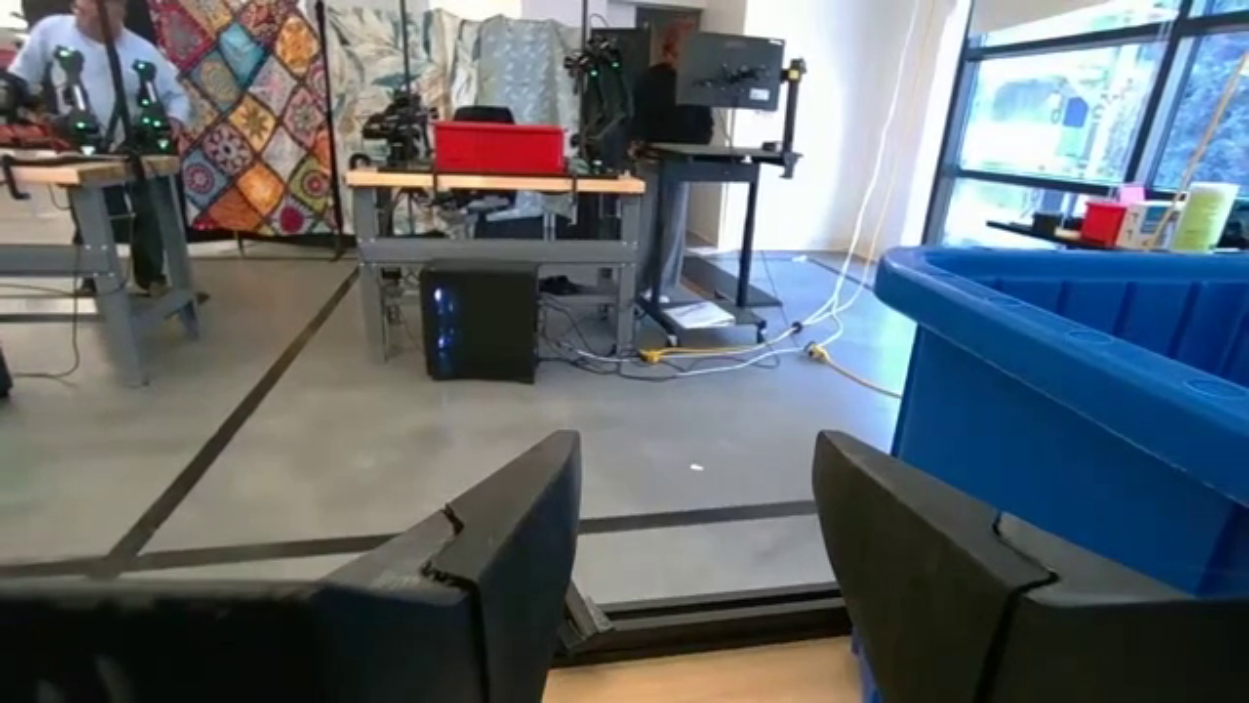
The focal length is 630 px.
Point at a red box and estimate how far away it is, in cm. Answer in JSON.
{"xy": [479, 147], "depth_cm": 261.5}
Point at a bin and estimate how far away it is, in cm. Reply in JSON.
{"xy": [1074, 416], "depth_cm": 17.3}
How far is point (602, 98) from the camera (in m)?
3.138
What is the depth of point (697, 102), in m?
3.004
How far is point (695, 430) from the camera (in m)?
2.425
